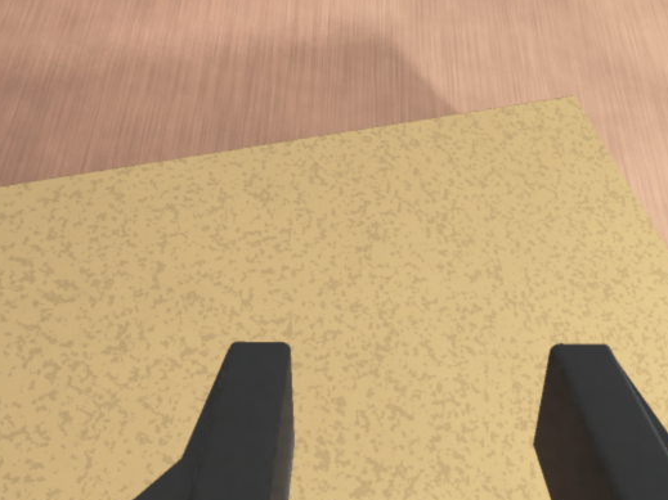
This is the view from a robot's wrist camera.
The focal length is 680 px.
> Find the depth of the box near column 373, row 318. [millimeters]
206
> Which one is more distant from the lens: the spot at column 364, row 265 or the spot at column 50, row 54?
spot at column 50, row 54
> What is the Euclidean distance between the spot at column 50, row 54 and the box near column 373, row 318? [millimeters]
203
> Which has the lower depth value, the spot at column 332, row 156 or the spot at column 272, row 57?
spot at column 332, row 156
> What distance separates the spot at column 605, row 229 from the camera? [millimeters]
238
